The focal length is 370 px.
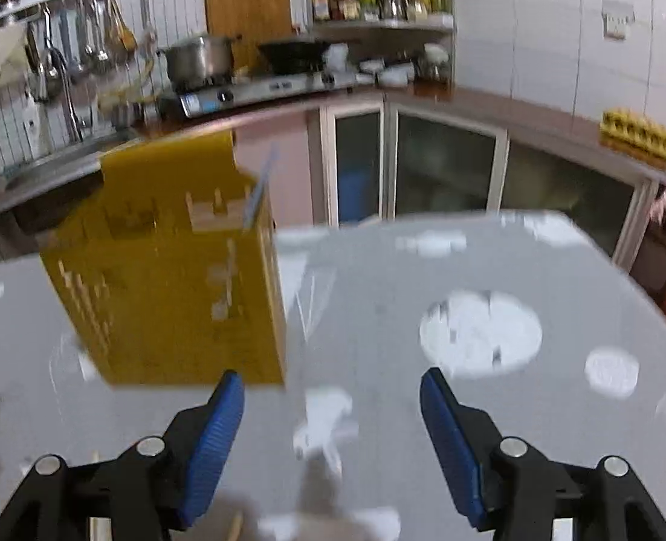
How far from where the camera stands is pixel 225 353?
0.242 metres

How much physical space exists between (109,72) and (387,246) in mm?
1421

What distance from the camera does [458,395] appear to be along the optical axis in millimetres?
247

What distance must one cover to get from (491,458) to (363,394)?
7.36 inches

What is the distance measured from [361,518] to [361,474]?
0.097 ft

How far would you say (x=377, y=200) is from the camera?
1669mm

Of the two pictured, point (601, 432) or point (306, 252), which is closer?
point (601, 432)

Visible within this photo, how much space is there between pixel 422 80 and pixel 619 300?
1735 mm

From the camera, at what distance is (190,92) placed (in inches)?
41.06

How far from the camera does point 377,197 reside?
166.0 centimetres

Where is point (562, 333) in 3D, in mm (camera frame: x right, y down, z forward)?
(207, 56, 287)

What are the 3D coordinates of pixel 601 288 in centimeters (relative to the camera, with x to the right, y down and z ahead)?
(29.7, 1.8, 33.4)

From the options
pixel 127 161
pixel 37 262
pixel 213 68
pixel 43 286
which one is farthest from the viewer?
pixel 213 68

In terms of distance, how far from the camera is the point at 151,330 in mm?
226

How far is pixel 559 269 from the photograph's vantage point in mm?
363

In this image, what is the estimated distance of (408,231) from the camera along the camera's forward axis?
422 millimetres

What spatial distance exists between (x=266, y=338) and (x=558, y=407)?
219mm

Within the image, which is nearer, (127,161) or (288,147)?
(127,161)

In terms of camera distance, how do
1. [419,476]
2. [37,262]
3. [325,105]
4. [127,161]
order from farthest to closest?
[325,105] > [37,262] > [127,161] > [419,476]

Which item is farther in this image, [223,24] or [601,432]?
[223,24]

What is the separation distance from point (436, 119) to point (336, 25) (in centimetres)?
78.0

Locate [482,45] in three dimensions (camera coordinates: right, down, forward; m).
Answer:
(0.736, -1.110, 1.481)

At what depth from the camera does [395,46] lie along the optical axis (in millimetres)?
1773
